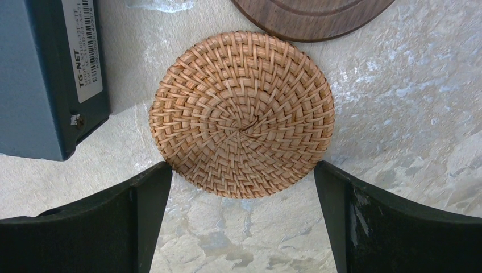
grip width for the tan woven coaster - 9.5cm
